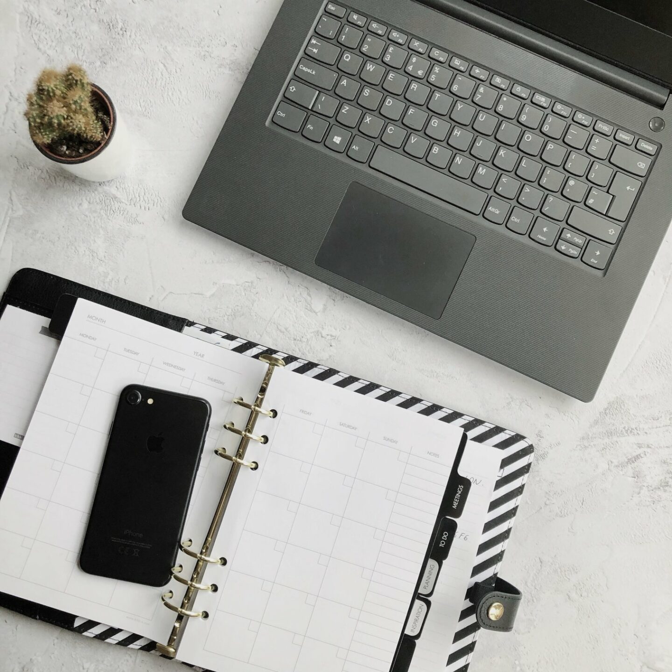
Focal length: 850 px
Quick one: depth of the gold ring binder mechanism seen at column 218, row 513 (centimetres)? Around 60.9 centimetres.
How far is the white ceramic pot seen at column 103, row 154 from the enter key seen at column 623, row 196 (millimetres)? ~389 millimetres
